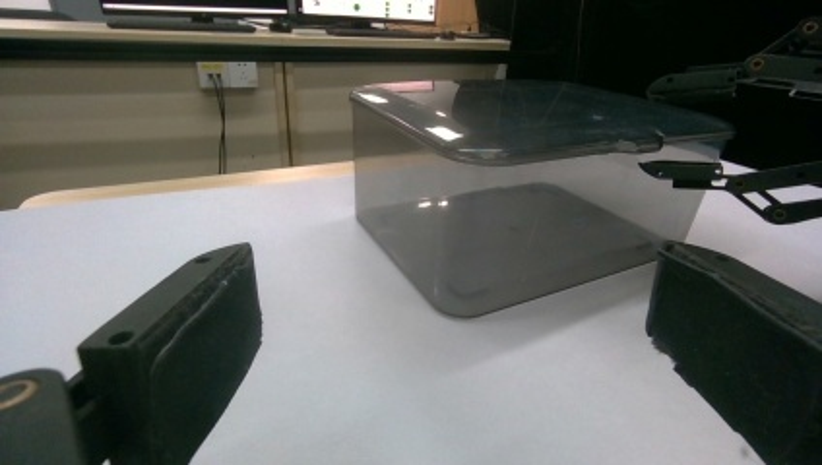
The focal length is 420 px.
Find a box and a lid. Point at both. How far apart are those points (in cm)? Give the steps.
Box: pixel (512, 208), depth: about 22.0 cm
Lid: pixel (489, 121), depth: about 24.0 cm
Gap in the image plane: about 5.2 cm
Depth gap = 24.0 - 22.0 = 2.0 cm
Total distance = sqrt(gap in the image plane^2 + depth gap^2) = sqrt(5.2^2 + 2.0^2) = 5.6 cm
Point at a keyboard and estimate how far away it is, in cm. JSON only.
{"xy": [237, 28], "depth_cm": 144.7}
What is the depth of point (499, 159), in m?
0.20
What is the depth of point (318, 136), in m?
1.55
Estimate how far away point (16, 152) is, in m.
1.15
